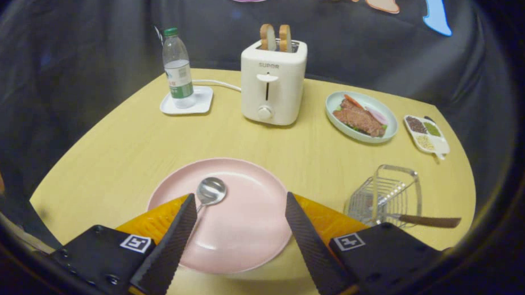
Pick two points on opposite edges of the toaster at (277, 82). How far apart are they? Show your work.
True size ≈ 12.2 cm
Opposite edges: (241, 82), (303, 83)
Size in the image = sqrt((303 - 241)^2 + (83 - 82)^2) = 62 px
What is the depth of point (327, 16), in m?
0.51
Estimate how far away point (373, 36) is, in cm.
48.1
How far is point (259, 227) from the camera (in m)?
0.23
